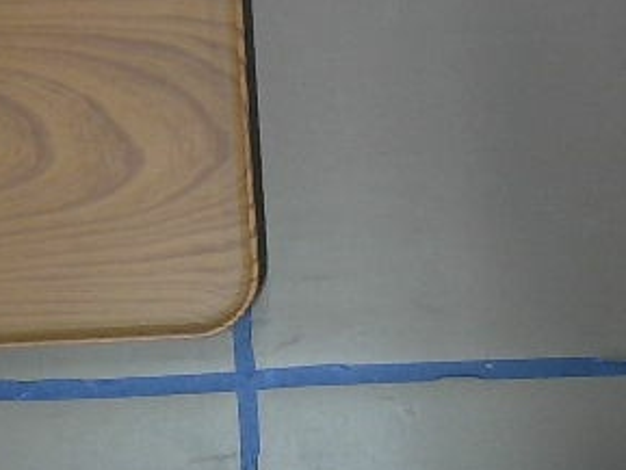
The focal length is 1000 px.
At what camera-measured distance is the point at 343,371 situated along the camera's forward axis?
1.660 feet

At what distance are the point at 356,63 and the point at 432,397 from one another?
172 mm

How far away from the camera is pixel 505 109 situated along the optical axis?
504 mm

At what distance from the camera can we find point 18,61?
0.533 m

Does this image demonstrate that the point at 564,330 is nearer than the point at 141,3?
Yes

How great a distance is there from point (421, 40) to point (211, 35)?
0.346ft

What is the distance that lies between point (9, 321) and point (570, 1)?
327 mm

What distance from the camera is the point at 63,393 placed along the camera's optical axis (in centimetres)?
52.3

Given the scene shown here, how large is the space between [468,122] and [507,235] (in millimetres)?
59

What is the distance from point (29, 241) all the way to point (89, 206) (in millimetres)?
37

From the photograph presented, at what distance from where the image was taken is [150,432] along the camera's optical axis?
0.516 meters

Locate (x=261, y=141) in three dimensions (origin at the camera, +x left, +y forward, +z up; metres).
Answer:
(0.026, 0.517, 0.047)

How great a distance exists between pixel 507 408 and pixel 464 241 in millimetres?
87

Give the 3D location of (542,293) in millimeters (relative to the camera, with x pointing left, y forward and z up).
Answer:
(-115, 496, -29)

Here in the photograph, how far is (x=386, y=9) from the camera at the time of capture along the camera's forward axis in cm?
51.4

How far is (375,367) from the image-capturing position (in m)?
0.504

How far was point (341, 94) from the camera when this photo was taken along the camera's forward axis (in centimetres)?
51.4

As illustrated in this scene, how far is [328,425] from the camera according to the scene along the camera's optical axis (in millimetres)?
505

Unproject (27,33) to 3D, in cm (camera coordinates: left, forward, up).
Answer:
(14.5, 53.3, 10.2)

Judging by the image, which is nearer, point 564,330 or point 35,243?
point 564,330
